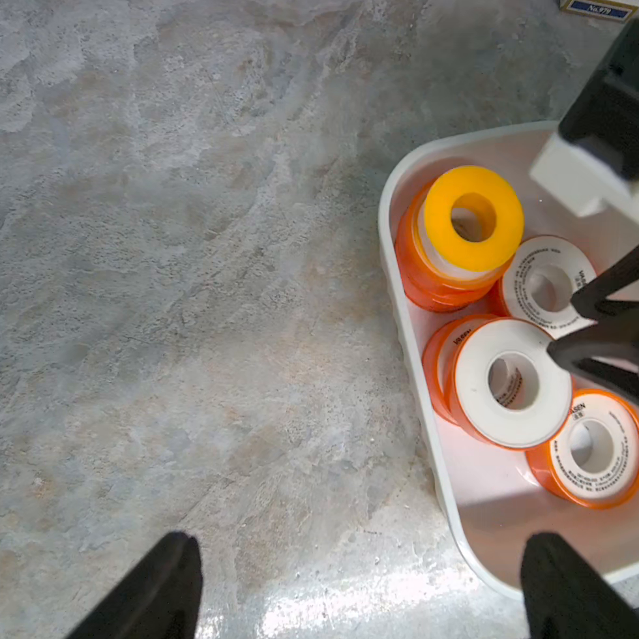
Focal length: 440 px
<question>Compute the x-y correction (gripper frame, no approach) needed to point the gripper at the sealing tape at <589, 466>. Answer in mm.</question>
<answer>Right by 148 millimetres, down by 132 millimetres</answer>
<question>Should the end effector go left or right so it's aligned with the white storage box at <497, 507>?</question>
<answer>Right</answer>
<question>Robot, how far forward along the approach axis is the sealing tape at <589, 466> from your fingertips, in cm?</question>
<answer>14.7 centimetres</answer>
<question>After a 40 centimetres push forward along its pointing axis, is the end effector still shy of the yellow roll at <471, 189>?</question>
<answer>No</answer>
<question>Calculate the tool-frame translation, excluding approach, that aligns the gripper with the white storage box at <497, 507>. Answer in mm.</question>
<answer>Right by 88 millimetres, down by 156 millimetres</answer>
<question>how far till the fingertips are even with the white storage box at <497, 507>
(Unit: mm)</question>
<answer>137 millimetres</answer>
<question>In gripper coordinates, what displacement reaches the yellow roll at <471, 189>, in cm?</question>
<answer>Right by 6.2 centimetres, up by 2.8 centimetres, forward by 18.6 centimetres</answer>
